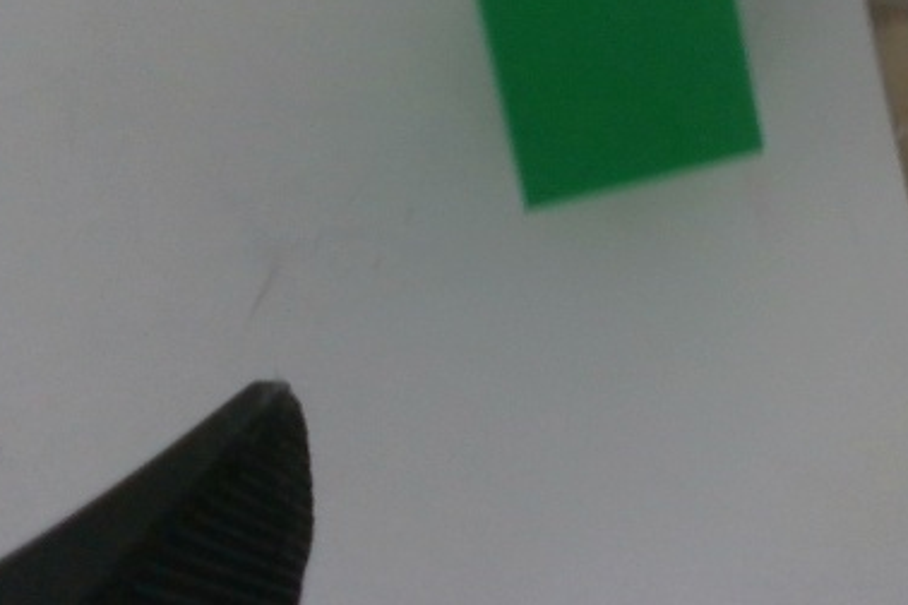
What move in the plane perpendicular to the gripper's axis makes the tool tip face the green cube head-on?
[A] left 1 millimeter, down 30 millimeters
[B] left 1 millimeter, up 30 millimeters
[B]
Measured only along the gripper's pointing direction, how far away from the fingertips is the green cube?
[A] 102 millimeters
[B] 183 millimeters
[A]
